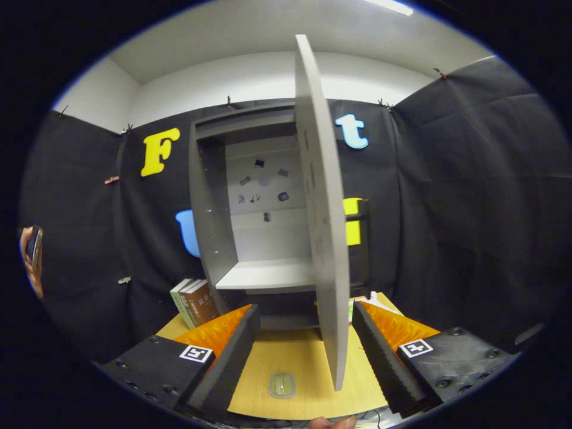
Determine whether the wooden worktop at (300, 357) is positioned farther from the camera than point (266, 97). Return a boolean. false
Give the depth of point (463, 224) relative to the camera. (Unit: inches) That's 26.0 in.
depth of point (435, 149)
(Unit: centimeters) Estimated at 78.1 cm.
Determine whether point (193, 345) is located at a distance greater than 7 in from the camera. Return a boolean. false
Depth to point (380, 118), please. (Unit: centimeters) Roughly 112.9 cm from the viewpoint.
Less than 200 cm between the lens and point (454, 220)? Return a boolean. true
